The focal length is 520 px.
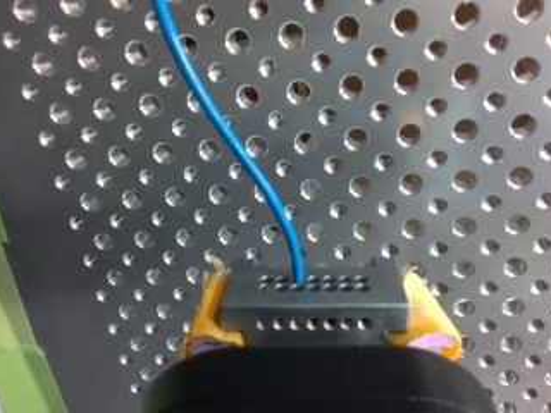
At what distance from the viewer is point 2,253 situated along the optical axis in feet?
0.855

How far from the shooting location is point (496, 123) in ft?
0.612

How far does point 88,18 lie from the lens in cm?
20.1

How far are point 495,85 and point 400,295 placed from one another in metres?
0.102

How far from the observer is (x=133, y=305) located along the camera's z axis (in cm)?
25.9

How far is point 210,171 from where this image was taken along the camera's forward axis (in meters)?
0.218

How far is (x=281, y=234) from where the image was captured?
22.5 centimetres

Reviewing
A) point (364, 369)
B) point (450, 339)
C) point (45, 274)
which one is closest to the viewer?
point (364, 369)

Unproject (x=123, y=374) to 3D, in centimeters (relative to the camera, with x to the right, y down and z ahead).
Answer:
(-8.1, 9.0, 28.1)

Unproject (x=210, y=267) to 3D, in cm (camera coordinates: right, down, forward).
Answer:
(-3.0, 2.8, 24.0)

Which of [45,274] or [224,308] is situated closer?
[224,308]

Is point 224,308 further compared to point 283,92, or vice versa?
point 283,92

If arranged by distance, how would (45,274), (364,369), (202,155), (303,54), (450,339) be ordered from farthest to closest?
1. (45,274)
2. (202,155)
3. (303,54)
4. (450,339)
5. (364,369)

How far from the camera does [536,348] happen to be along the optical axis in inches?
8.83

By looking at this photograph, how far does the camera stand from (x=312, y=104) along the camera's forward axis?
7.78 inches

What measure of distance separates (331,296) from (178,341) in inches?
6.58

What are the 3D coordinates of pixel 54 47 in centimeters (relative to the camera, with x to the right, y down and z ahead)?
(-8.5, -6.1, 20.8)

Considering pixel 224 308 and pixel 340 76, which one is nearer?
pixel 224 308

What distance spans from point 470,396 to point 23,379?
0.287 m

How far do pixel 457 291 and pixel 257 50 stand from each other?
13.0 centimetres

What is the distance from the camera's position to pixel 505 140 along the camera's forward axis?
188 mm

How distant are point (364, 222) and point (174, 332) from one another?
0.372ft

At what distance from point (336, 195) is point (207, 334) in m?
0.106
